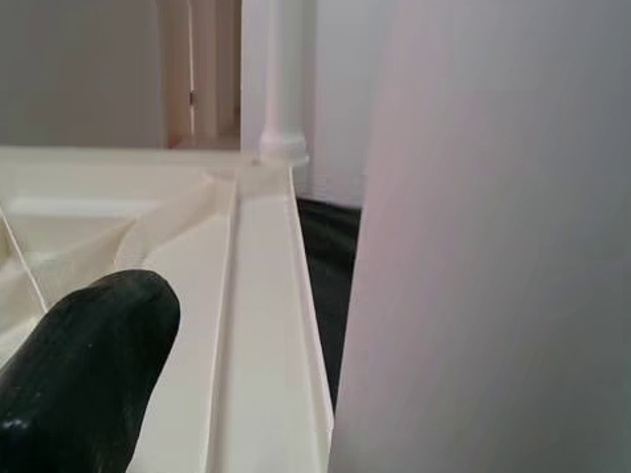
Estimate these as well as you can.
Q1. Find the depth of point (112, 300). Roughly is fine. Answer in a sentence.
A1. Point (112, 300) sits 80 mm from the camera.

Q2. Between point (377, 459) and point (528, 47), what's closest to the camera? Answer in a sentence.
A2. Measured from the camera, the closer of point (377, 459) and point (528, 47) is point (528, 47).

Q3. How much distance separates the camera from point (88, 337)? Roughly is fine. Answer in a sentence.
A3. From the lens, point (88, 337) is about 70 mm away.

